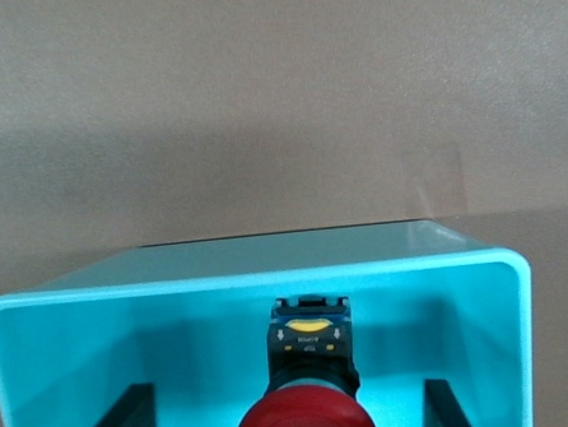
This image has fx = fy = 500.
How far from pixel (x=327, y=422) is the cyan bin at (x=508, y=319)? Roughly is fine.
Answer:
about 57 millimetres
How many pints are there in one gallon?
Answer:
Eight pints
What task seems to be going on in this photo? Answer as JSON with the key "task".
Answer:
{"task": "picking up the red and black device from the bin or placing it there"}
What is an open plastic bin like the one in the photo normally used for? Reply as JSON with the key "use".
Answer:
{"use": "holding and storing items"}
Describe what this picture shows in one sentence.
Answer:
A black device with a yellow mark and a rounded red part sits in front of a bright cyan bin on a brownish-grey surface, with dark gripper fingertips at the bottom edge.
